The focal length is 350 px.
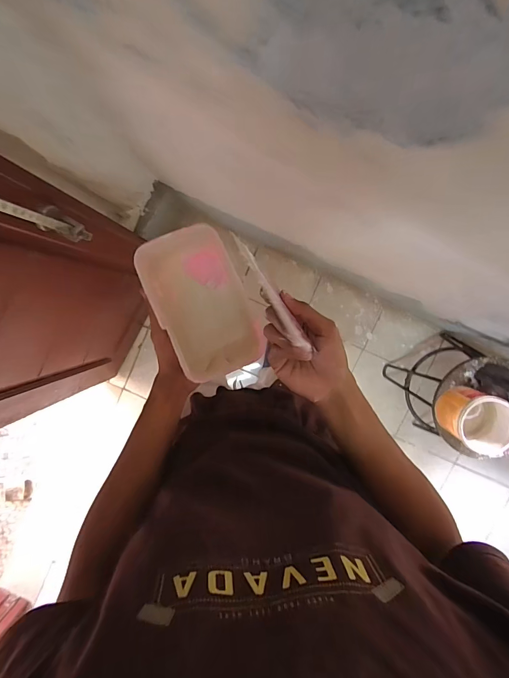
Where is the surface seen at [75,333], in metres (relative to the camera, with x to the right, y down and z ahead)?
(-0.509, -0.013, 1.020)

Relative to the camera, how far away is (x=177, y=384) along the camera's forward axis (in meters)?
0.484

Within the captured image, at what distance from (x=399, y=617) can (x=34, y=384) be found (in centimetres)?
96.9

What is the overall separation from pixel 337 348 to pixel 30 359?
0.786 meters

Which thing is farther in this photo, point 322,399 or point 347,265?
point 347,265

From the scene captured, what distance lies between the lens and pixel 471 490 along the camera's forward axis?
1.527 m

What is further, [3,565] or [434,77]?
[3,565]

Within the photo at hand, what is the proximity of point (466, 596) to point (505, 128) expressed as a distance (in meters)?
0.855

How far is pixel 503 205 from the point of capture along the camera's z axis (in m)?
0.822

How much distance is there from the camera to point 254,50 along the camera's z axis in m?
0.387

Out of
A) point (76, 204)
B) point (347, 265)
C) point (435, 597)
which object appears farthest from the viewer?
point (347, 265)

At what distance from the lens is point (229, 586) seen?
0.808ft

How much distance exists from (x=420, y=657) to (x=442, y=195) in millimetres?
1010

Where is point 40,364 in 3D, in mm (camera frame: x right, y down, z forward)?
(-542, 66, 910)

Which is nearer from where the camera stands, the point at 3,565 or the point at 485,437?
the point at 485,437

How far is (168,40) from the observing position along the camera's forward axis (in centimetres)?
44.6

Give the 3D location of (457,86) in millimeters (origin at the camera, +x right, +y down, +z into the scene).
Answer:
(180, -223, 312)

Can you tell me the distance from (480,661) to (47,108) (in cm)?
95.9

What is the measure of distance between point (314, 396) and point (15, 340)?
2.337 ft

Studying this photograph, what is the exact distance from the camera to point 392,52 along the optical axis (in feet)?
1.019

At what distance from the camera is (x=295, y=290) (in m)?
1.463

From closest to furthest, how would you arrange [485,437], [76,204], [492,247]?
1. [76,204]
2. [492,247]
3. [485,437]

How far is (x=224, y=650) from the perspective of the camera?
0.658 ft
